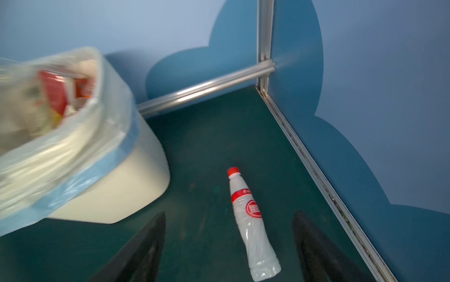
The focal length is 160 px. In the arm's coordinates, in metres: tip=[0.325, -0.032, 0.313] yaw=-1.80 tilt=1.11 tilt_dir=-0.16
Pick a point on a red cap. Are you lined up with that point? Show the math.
Red cap: pixel (233, 171)
Going straight down, the gripper lands at: (245, 245)
Gap right in the image ~ -0.016 m
Gap up in the image ~ 0.144 m
Image right, in the arm's axes = (cos(yaw), sin(yaw)) = (cos(-1.80), sin(-1.80)) = (-0.227, -0.974)
Image up, in the arm's axes = (-sin(yaw), cos(yaw)) = (0.974, -0.227)
Move = gap right * image right + gap up * image up = -0.016 * (-0.227, -0.974) + 0.144 * (0.974, -0.227) = (0.144, -0.017) m
New position = tip + move = (0.325, -0.032) + (0.144, -0.017) = (0.469, -0.049) m
Distance to move = sqrt(0.144**2 + (-0.017)**2) = 0.145 m
Lined up (within 0.02 m)? 0.145 >= 0.02, so no
